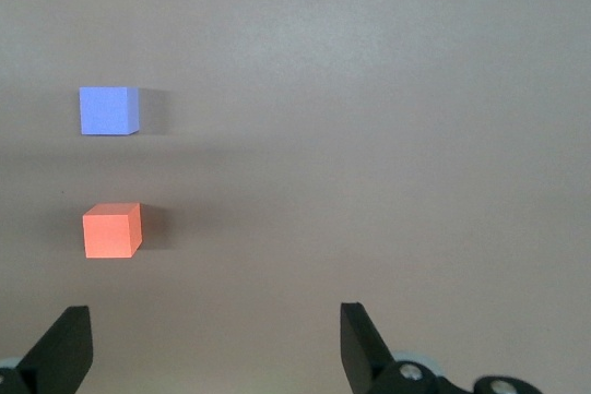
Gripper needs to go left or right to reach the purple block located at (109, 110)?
left
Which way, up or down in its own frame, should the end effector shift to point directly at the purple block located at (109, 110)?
up
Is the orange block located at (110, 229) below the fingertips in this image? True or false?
false
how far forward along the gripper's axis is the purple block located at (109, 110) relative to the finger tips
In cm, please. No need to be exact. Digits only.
38
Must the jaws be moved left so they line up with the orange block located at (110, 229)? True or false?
true
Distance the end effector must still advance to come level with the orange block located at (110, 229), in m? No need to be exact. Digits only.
0.39
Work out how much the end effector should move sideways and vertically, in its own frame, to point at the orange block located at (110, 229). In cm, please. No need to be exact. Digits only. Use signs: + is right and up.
(-16, -8)
